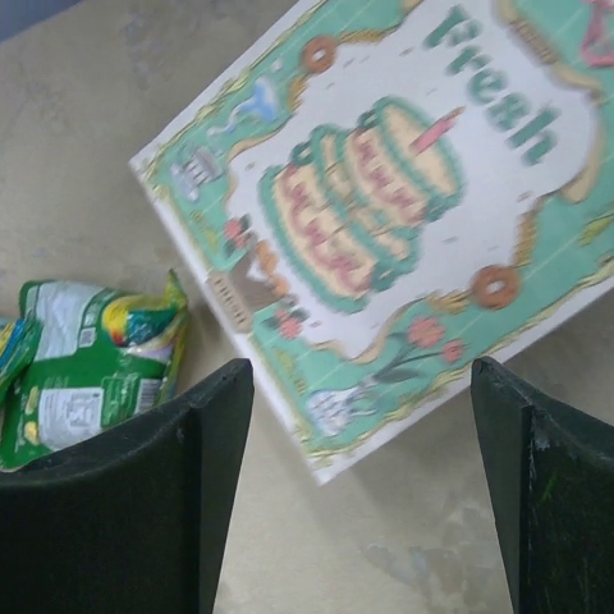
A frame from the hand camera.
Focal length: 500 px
Teleop check — nudging the hand 4 cm forward, would it still be short of the green snack seen at 90,365? (yes/no)

Yes.

sideways offset the green snack seen at 90,365 vs gripper
Answer in cm.

17.3 to the left

